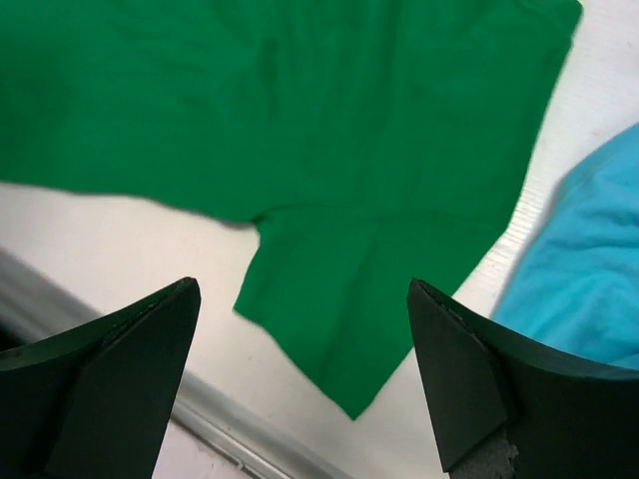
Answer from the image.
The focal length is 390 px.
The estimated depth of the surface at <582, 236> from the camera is ten inches.
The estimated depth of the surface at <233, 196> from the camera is twelve inches.
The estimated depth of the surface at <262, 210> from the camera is twelve inches.
